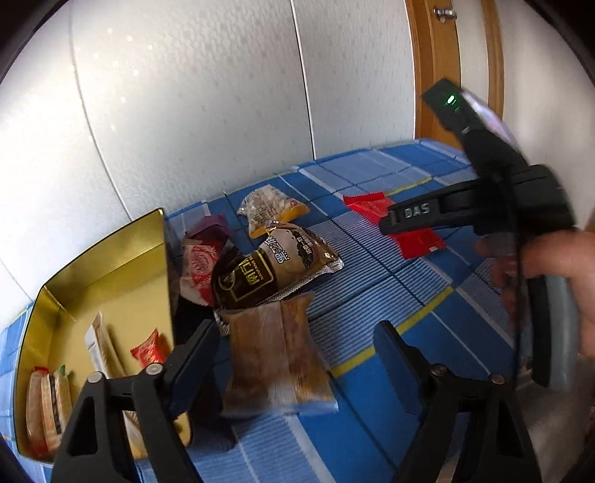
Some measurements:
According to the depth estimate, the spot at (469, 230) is 0.219 metres from the camera.
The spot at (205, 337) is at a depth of 0.093 metres.
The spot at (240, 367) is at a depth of 0.133 metres.
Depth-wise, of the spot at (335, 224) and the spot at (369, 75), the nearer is the spot at (335, 224).
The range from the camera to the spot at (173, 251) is 0.210 metres.
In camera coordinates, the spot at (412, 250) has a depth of 0.199 metres.
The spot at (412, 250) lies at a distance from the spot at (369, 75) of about 0.460 metres.
